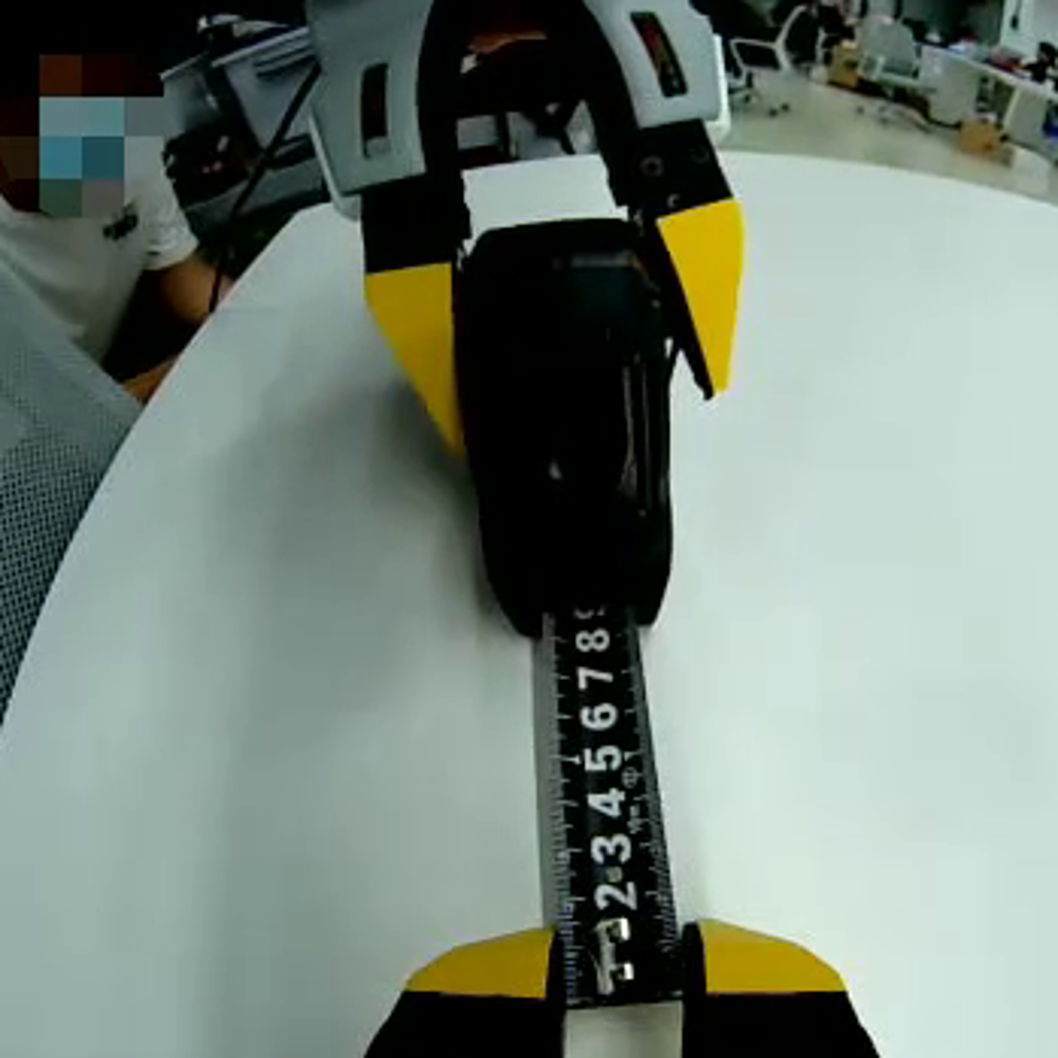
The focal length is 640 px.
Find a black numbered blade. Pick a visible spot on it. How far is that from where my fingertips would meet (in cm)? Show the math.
Where the fingertips would meet: at (647, 906), depth ≈ 12.5 cm
Black numbered blade: at (616, 929), depth ≈ 11.4 cm
Forward = object depth − fingertip depth = 11.4 − 12.5 = -1.1 cm
Right of the fingertips ≈ -0.6 cm
Down from the fingertips ≈ -0.1 cm
Distance = √(forward² + right² + down²) = √((-1.1)² + (-0.6)² + (-0.1)²) = 1.3 cm
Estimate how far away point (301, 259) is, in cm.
33.1
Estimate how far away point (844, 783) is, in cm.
14.1
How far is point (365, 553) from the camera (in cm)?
18.5
